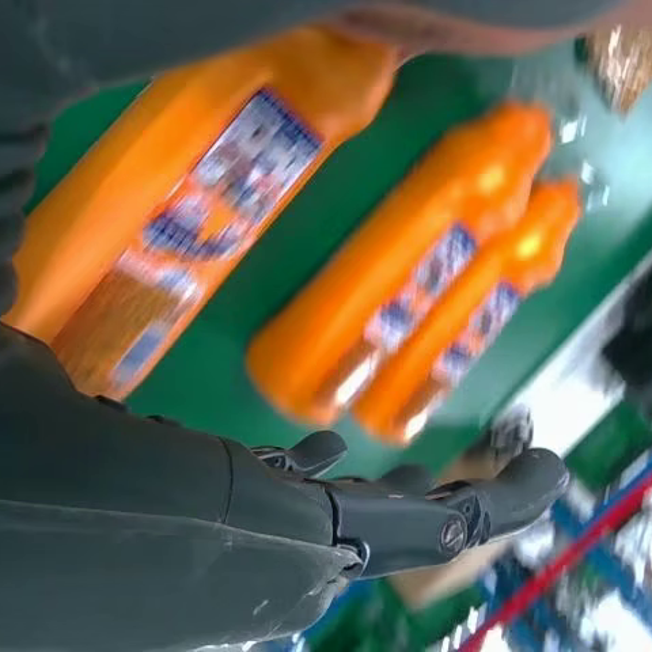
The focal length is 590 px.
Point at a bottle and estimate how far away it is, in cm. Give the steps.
Location: (352, 315)
Edges: (272, 402), (539, 107)
Size in the image = √((539 - 272)² + (402 - 107)²) = 398 px
Real size ≈ 27.8 cm
Depth = focal length × real size / size in the image = 590 × 27.8 / 398 = 41.2 cm
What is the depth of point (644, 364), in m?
0.97
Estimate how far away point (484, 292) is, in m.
0.49
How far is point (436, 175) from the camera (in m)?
0.39
